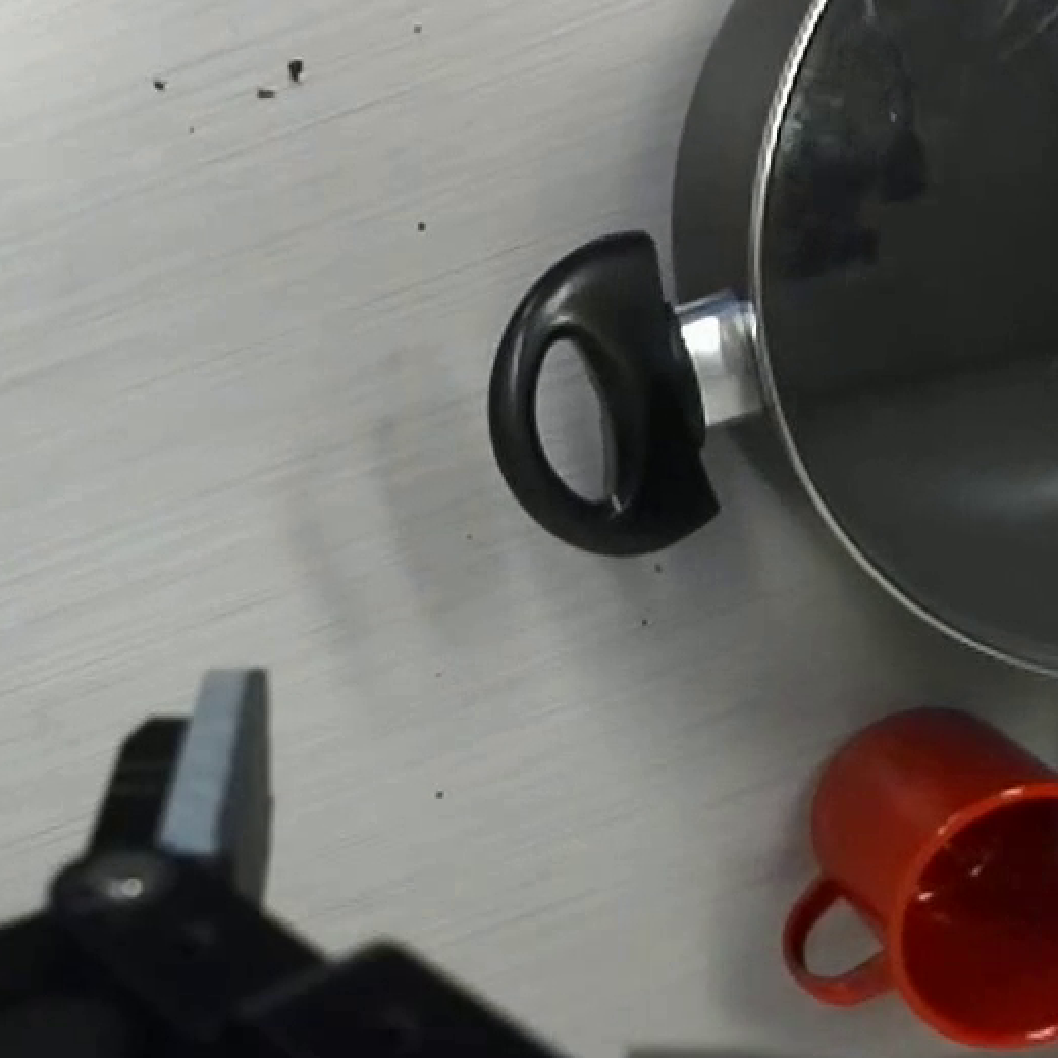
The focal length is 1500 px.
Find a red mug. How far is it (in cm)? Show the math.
Position in the image: (1010, 955)
Opposite edges: (937, 1031), (1019, 749)
Size in pixels = √((1019 - 937)² + (1031 - 749)²) = 294 px
Actual size ≈ 10.2 cm
Depth = focal length · actual size / size in pixels = 1500 · 10.2 / 294 = 52.0 cm
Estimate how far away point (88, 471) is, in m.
0.485
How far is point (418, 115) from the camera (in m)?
0.463
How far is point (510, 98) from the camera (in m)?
0.465
